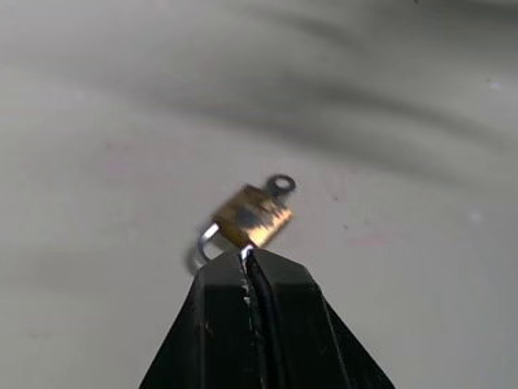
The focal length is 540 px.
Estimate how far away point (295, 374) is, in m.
0.06
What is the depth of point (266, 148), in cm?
24.0
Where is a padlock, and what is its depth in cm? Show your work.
Pixel: (251, 215)
Endpoints: (227, 199), (268, 244)
Size in pixels = √((268 - 227)² + (244 - 199)²) = 61 px
Physical size ≈ 2.4 cm
Depth = focal length × physical size / size in pixels = 540 × 2.4 / 61 = 21.2 cm
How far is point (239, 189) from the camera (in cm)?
22.5
